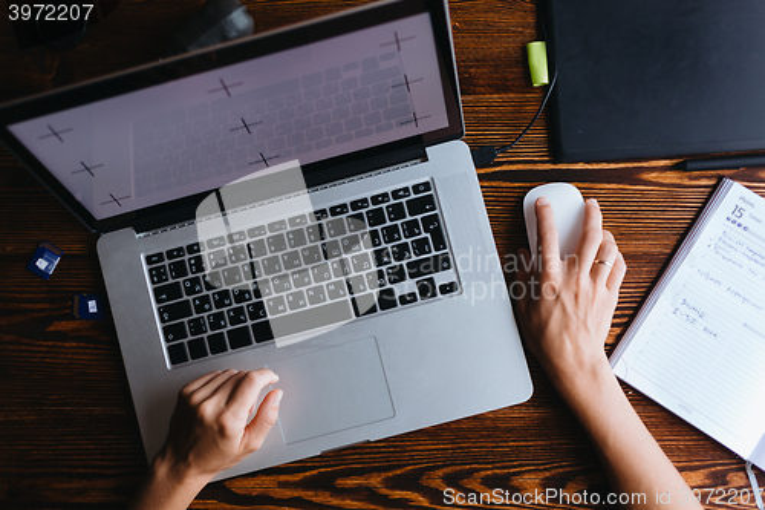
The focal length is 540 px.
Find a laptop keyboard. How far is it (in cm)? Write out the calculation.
Location: (302, 273)
Opposite edges: (158, 313), (445, 236)
Span in pixels = sqrt((445 - 158)**2 + (313 - 236)**2) = 297 px
Real span ~ 27.5 cm
Depth = focal length * real span / span in pixels = 540 * 27.5 / 297 = 50.0 cm
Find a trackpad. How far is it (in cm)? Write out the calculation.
Location: (332, 389)
Opposite edges: (279, 411), (383, 371)
Span in pixels = sqrt((383 - 279)**2 + (411 - 371)**2) = 111 px
Real span ~ 10.3 cm
Depth = focal length * real span / span in pixels = 540 * 10.3 / 111 = 50.1 cm
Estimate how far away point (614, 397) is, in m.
0.506
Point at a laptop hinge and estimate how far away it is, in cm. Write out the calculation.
Location: (311, 186)
Opposite edges: (133, 228), (424, 152)
Span in pixels = sqrt((424 - 133)**2 + (228 - 152)**2) = 301 px
Real span ~ 28.1 cm
Depth = focal length * real span / span in pixels = 540 * 28.1 / 301 = 50.4 cm
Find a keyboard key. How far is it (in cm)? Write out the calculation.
Location: (311, 319)
Opposite edges: (256, 334), (351, 310)
Span in pixels = sqrt((351 - 256)**2 + (334 - 310)**2) = 98 px
Real span ~ 9.0 cm
Depth = focal length * real span / span in pixels = 540 * 9.0 / 98 = 49.6 cm
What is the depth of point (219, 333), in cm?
50.3
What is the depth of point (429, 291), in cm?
49.8
